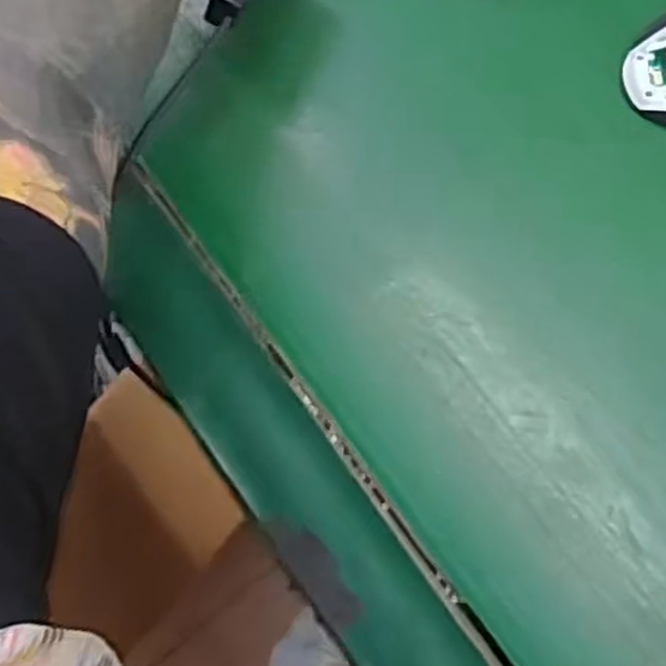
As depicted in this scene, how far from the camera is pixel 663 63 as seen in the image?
1.381ft

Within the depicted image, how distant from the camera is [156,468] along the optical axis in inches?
24.48

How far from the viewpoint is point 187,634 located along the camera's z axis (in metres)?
1.118

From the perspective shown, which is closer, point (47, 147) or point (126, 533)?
point (47, 147)

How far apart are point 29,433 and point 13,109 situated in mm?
122

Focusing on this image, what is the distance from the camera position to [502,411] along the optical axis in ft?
1.356

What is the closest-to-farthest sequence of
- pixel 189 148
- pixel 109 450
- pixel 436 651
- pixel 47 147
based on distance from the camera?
pixel 47 147, pixel 436 651, pixel 189 148, pixel 109 450

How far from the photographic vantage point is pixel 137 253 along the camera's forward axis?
1.493ft

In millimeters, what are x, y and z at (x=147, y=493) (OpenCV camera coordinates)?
(-132, 114, 620)

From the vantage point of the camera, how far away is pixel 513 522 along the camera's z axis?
404mm

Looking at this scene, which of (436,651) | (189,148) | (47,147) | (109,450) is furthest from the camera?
(109,450)

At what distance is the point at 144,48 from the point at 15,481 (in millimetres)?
204

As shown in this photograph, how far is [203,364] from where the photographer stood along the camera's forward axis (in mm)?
440

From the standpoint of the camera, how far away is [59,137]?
0.304 metres

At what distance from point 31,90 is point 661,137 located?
33.3cm

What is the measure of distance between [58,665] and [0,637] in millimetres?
19

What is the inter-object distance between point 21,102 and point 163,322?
173mm

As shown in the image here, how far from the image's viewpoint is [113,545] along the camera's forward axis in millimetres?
604

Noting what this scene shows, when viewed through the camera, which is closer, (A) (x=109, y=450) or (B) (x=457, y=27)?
(B) (x=457, y=27)

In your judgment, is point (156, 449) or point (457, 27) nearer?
point (457, 27)

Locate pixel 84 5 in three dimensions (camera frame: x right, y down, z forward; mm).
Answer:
(-99, -131, 322)

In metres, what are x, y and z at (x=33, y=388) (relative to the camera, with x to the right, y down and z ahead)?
(-0.086, 0.015, 0.248)

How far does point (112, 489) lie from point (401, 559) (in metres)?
0.262
